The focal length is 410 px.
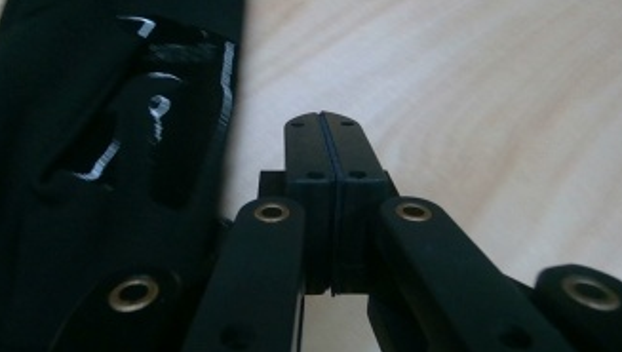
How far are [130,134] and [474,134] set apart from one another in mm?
120

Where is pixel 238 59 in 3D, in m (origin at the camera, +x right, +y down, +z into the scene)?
(-0.028, -0.045, 0.156)

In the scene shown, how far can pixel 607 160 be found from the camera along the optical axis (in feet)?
0.48

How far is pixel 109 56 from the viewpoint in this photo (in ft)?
0.47

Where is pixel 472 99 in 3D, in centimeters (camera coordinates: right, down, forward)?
(6.0, -2.8, 15.5)

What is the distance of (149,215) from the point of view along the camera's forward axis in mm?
127

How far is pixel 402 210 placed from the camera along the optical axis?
8.0 cm

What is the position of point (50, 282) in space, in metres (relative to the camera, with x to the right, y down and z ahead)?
(-0.074, 0.030, 0.115)

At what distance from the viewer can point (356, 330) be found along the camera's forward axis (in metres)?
0.13

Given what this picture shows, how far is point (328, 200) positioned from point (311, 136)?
2.7 centimetres

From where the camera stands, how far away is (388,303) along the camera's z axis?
8.1cm

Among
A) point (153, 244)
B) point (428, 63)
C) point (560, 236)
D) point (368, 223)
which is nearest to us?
point (368, 223)

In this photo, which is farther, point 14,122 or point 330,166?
point 14,122

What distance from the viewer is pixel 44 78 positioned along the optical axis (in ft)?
0.44

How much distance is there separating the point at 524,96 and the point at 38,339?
17.3cm

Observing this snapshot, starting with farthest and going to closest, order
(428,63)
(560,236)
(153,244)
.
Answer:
(428,63) → (560,236) → (153,244)

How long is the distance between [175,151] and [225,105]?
0.081ft

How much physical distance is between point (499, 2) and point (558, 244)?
0.10 m

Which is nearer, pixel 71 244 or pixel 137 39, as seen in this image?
pixel 71 244

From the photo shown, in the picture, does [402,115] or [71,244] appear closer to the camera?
[71,244]

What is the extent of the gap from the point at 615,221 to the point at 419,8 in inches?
4.12

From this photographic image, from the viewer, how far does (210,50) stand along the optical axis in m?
0.15

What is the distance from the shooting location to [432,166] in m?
0.15
